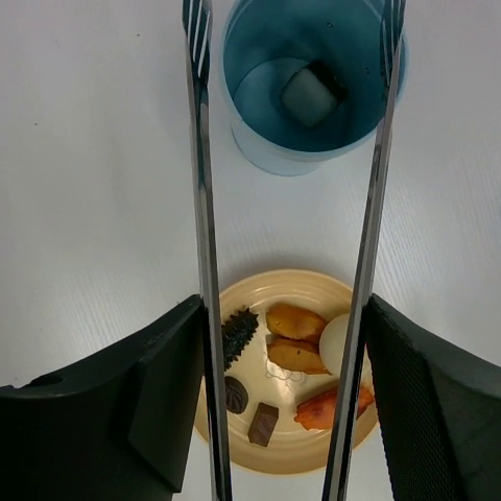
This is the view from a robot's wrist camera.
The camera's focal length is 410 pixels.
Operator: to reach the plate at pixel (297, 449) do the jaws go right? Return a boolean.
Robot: true
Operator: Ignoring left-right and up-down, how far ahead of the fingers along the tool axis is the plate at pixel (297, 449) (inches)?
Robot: Something like 1.1 in.
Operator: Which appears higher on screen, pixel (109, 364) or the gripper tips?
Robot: In the photo, the gripper tips appear higher than pixel (109, 364).
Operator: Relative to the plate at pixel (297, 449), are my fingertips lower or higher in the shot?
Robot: The fingertips are higher in the shot.
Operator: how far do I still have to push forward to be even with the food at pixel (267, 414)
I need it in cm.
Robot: About 5.0 cm along the axis.
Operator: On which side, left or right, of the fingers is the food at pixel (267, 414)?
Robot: Left, judging by the image.
